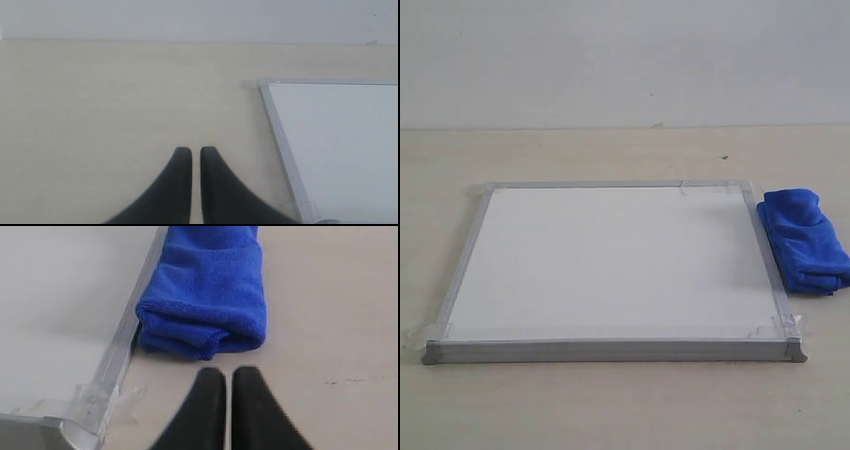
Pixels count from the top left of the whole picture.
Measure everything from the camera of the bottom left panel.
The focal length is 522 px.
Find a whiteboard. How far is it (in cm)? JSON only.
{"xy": [4, 296], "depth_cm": 40.3}
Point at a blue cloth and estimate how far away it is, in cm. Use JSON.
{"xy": [206, 285], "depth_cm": 37.9}
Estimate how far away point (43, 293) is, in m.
0.41
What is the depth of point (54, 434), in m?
0.28
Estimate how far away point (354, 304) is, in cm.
40.8
